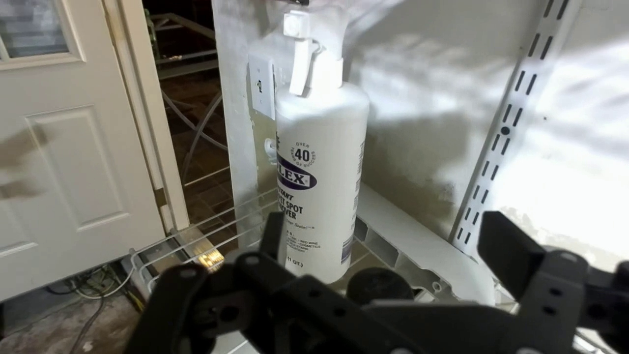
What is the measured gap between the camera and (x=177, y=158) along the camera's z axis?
2.049 m

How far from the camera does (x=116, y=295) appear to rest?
5.530 feet

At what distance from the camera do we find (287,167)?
31.1 centimetres

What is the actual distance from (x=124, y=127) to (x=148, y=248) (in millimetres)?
613

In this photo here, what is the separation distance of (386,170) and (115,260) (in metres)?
1.615

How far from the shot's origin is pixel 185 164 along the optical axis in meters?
1.982

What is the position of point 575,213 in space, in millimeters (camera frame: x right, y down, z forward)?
(236, 31, 329)

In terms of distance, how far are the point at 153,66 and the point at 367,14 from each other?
46.83 inches

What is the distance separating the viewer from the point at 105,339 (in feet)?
4.969

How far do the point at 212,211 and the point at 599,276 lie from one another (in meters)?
1.995

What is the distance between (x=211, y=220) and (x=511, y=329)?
6.333 ft

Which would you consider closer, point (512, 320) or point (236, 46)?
point (512, 320)

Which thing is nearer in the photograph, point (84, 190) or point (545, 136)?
point (545, 136)

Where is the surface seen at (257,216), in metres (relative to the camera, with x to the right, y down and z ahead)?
(-0.140, 0.086, 0.847)

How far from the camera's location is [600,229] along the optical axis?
0.319 meters

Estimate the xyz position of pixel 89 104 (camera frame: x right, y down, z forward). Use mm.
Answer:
(-812, -268, 1287)

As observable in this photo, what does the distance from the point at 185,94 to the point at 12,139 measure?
1.667 m

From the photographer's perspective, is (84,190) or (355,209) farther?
(84,190)

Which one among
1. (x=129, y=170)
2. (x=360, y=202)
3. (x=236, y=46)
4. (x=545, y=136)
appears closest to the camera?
(x=545, y=136)

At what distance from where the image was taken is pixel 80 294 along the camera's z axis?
167.6 centimetres

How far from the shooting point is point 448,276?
1.233ft

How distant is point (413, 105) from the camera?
0.425 m

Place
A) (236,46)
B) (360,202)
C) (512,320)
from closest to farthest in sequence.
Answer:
(512,320) → (360,202) → (236,46)
